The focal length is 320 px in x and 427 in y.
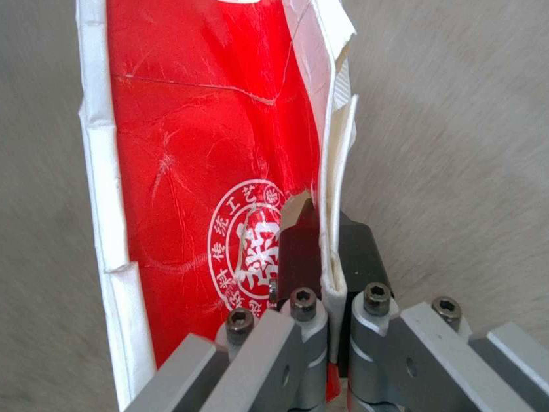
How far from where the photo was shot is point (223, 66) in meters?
0.190

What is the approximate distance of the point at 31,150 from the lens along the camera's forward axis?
0.234m

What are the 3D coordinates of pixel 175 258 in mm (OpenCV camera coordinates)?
(-47, 19, 153)

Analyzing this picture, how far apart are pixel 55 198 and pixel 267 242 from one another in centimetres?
15.5

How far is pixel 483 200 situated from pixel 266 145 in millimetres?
145

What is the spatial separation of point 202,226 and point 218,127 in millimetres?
44

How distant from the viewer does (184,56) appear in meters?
0.188

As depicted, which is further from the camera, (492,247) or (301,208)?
(492,247)

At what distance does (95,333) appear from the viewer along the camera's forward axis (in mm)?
188

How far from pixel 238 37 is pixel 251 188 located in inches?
2.86

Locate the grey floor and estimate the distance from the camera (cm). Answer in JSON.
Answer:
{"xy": [486, 142], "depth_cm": 21.8}

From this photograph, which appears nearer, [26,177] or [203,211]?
[203,211]

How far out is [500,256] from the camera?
18.9 centimetres

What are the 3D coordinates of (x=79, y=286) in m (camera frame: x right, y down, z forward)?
(-0.118, 0.037, 0.198)

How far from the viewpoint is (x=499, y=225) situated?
0.643 feet

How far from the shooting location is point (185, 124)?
6.99 inches

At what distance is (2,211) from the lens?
0.218 meters

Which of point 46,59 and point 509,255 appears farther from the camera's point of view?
point 46,59
